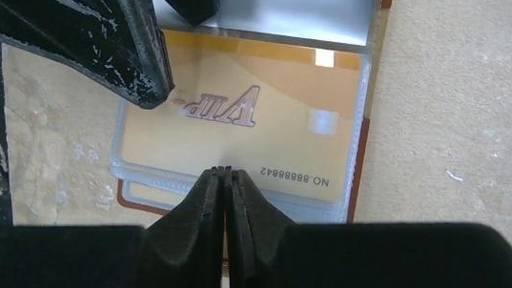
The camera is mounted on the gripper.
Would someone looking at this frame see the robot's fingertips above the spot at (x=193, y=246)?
Yes.
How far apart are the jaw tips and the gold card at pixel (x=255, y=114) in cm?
2.9 cm.
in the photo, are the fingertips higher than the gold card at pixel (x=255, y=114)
No.
